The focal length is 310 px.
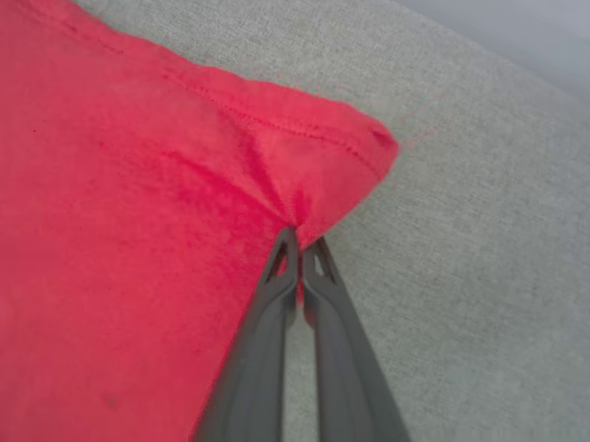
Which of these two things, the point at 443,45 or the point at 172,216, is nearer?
the point at 172,216

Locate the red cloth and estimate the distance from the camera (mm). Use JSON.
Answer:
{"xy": [53, 216], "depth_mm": 160}

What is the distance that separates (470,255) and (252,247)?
120mm

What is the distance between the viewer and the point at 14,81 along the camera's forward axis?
16.3 cm

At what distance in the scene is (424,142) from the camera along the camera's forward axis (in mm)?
173

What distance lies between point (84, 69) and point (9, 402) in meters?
0.17

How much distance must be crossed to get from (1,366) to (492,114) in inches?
11.74

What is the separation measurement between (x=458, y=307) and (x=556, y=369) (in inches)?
2.80

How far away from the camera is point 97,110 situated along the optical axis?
0.537 ft

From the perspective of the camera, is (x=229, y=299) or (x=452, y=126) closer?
(x=229, y=299)

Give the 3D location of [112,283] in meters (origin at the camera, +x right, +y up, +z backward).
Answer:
(-0.093, -0.032, -0.154)

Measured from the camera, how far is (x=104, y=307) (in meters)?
0.15

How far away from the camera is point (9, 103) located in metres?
0.16

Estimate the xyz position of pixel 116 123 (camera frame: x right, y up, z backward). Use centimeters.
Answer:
(-9.6, 5.3, -16.4)

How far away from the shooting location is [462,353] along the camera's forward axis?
16.5 cm

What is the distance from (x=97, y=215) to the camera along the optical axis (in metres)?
0.15

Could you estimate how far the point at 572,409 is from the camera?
169 mm
